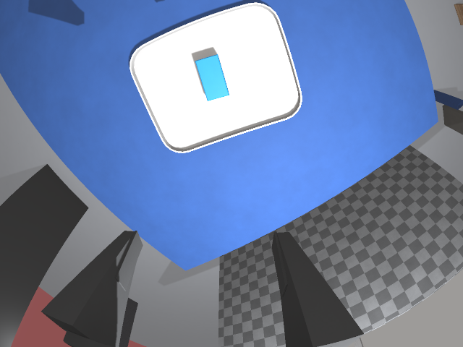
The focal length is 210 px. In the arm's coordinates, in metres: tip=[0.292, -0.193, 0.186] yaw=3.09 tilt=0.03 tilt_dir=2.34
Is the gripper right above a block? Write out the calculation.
Block: at (212, 77)
Where the gripper would land: (219, 115)
Offset right in the picture ~ -0.007 m
Offset up in the picture ~ 0.065 m
Picture right, in the arm's axes = (cos(yaw), sin(yaw)) = (cos(3.09), sin(3.09)) = (-0.999, 0.052)
Picture up, in the arm's axes = (-sin(yaw), cos(yaw)) = (-0.052, -0.999)
Move = offset right * picture right + offset up * picture up = -0.007 * (-0.999, 0.052) + 0.065 * (-0.052, -0.999) = (0.004, -0.065) m
Target = tip + move = (0.292, -0.193) + (0.004, -0.065) = (0.296, -0.258) m
Distance to move = sqrt(0.004**2 + (-0.065)**2) = 0.065 m
Lined up (within 0.02 m)? 0.065 >= 0.02, so no
